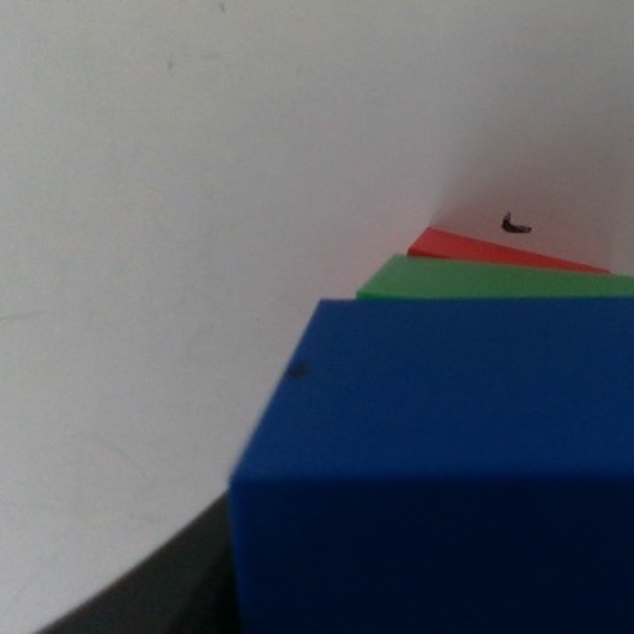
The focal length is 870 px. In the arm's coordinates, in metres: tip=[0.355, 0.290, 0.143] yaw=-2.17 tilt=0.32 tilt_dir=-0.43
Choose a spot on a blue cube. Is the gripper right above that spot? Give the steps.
Blue cube: at (507, 444)
Where the gripper would land: (497, 402)
Error right in the image: about 0.002 m
Error up in the image: about 0.020 m, ignoring height (the point only appears below the landing spot because of the viewpoint)
Image right, in the arm's axes = (cos(yaw), sin(yaw)) = (cos(-2.17), sin(-2.17)) = (-0.564, -0.826)
Image up, in the arm's axes = (-sin(yaw), cos(yaw)) = (0.826, -0.564)
Move = error right * image right + error up * image up = 0.002 * (-0.564, -0.826) + 0.020 * (0.826, -0.564) = (0.015, -0.013) m
New position = tip + move = (0.355, 0.290) + (0.015, -0.013) = (0.370, 0.277) m
Distance to move = sqrt(0.015^2 + (-0.013)^2) = 0.01985 m
Lined up (within 0.02 m)? 0.01985 < 0.02, so yes
